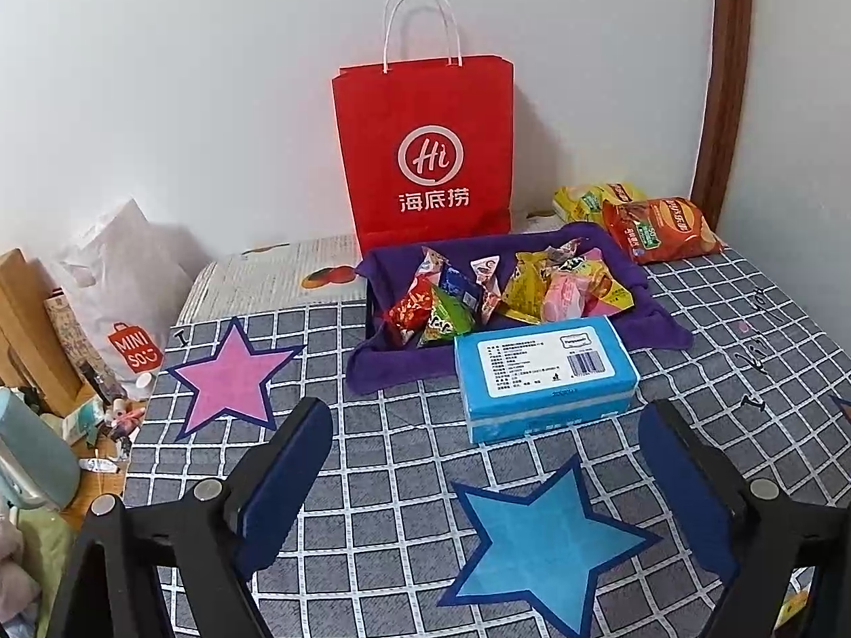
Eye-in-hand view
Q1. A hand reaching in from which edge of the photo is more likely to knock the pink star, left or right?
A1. left

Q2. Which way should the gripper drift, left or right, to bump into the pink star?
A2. left

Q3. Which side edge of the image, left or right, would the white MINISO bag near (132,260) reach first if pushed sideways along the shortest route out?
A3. left

